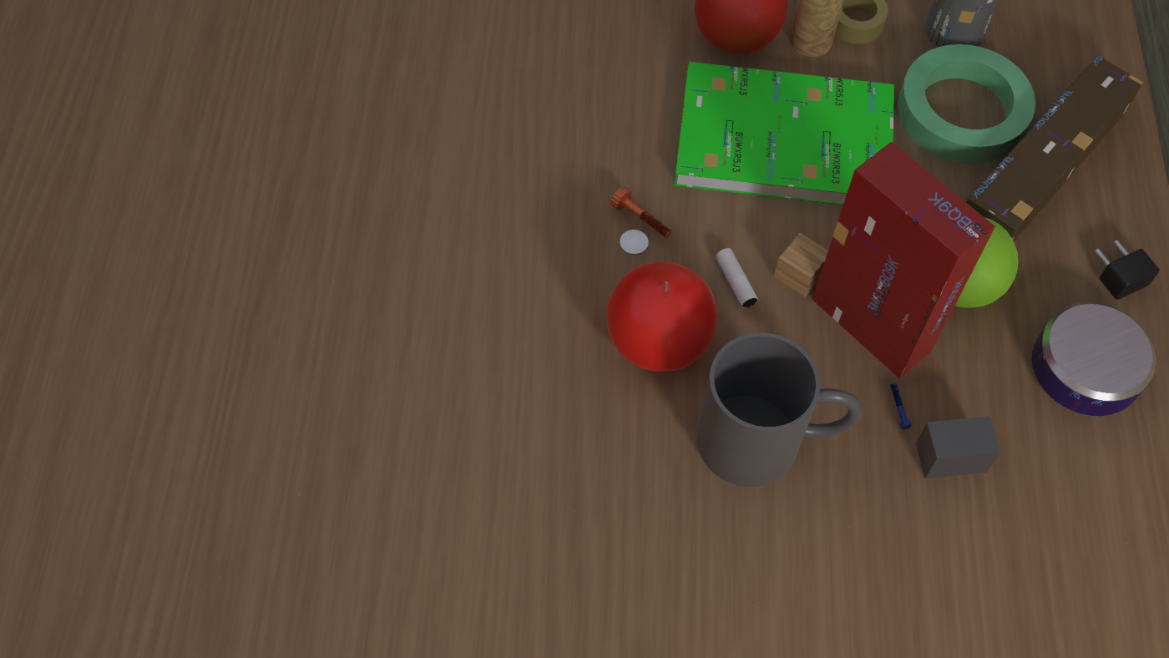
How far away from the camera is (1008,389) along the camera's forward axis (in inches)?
40.32

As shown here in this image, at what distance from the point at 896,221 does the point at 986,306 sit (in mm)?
196

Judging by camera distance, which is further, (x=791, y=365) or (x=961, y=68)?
(x=961, y=68)

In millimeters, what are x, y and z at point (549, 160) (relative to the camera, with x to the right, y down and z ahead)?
(-30, -142, 1124)

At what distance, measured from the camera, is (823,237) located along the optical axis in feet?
3.578

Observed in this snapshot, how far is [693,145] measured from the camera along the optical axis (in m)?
1.113

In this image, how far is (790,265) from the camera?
104.3cm

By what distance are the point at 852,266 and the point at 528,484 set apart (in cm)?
28.8

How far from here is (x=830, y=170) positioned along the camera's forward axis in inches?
43.42

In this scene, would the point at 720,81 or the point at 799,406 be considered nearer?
the point at 799,406

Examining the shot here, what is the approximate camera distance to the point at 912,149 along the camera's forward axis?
3.729ft

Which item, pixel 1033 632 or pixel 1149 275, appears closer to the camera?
pixel 1033 632

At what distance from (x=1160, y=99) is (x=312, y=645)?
1416 millimetres

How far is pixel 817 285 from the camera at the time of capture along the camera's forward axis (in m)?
1.040

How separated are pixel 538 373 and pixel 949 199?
331 mm

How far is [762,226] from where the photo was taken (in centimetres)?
109.5

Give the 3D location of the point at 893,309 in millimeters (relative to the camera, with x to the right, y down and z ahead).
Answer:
(226, -14, 974)
